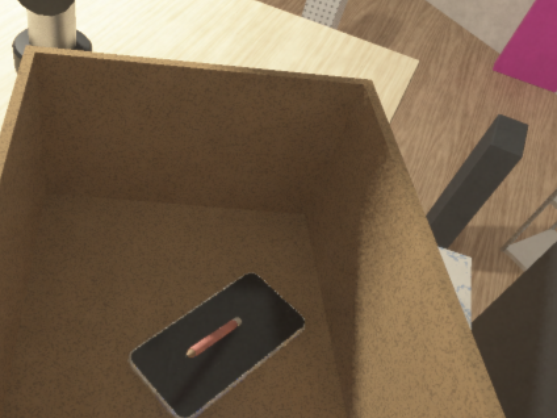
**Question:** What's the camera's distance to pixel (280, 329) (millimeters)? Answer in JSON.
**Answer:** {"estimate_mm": 508}

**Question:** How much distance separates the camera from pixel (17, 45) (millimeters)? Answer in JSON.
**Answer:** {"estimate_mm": 661}

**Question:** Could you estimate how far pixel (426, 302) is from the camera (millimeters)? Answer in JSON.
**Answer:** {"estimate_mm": 385}

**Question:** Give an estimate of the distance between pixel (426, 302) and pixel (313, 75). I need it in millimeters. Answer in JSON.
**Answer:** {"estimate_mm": 224}

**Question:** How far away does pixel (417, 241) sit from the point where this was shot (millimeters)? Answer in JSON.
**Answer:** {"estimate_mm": 405}

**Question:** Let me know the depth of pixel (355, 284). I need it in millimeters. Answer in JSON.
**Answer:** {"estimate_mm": 489}

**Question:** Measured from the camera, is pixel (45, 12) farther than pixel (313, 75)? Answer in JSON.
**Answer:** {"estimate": true}

